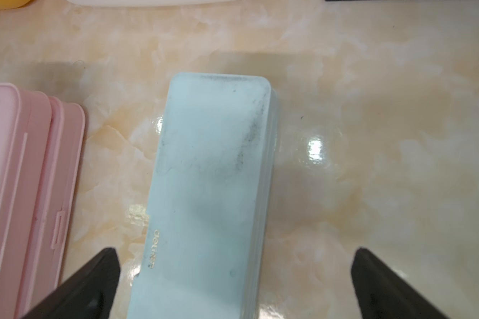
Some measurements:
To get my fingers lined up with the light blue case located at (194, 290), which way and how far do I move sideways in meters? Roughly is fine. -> Left by 0.02 metres
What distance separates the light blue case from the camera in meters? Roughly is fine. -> Approx. 0.13 metres
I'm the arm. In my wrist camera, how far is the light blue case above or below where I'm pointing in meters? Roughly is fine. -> Down by 0.04 metres
